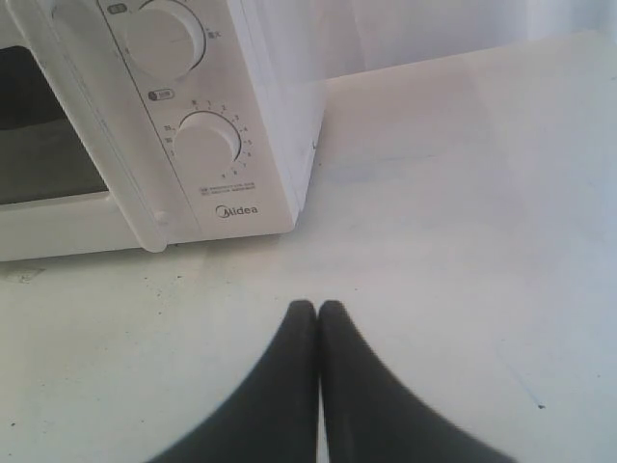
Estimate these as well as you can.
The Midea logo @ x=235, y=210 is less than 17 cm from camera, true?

no

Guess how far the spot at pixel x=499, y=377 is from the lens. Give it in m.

0.269 m

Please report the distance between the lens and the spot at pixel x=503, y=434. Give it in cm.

24.4 cm

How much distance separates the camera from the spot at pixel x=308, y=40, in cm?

50.8 cm

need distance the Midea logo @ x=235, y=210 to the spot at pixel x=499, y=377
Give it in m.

0.227 m

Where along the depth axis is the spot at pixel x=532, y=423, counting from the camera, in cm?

24.5 cm

